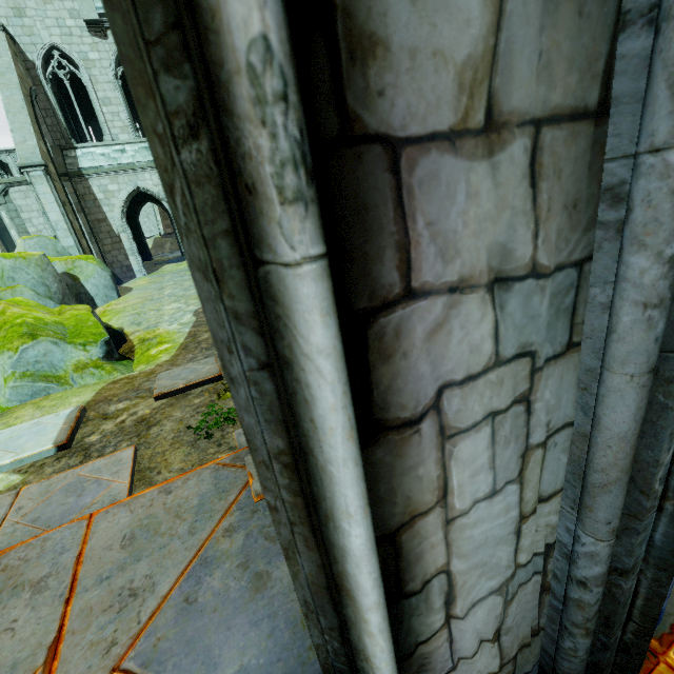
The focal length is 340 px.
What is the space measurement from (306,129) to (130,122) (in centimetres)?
2419

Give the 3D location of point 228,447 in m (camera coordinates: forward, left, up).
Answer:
(3.79, 1.23, -1.24)

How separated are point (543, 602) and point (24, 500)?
453 cm

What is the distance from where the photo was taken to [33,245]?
14102 mm

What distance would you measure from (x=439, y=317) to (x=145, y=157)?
2318cm

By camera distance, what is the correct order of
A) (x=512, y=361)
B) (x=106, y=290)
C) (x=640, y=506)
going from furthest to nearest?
1. (x=106, y=290)
2. (x=640, y=506)
3. (x=512, y=361)

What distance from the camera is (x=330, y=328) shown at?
412 mm

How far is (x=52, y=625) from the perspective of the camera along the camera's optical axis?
6.93 ft

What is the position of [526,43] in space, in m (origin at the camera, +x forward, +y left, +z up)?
(0.46, -0.26, 0.40)

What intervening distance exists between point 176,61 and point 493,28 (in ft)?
1.32

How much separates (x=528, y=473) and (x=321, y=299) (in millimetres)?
735

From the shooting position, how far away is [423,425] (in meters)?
0.60

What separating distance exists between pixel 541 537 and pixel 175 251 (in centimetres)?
4229

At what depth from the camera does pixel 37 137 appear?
14391mm

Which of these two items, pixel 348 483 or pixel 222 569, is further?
pixel 222 569

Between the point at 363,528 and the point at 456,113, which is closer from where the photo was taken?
the point at 456,113

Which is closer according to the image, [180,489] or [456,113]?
[456,113]

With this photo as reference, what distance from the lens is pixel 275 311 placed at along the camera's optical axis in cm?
45

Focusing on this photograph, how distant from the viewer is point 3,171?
18547 millimetres

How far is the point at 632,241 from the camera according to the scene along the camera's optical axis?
66 centimetres

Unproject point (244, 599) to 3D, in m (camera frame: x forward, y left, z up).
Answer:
(2.07, 0.57, -1.61)

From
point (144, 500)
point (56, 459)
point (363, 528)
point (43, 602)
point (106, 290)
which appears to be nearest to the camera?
point (363, 528)

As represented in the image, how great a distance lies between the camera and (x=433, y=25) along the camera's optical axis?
408mm
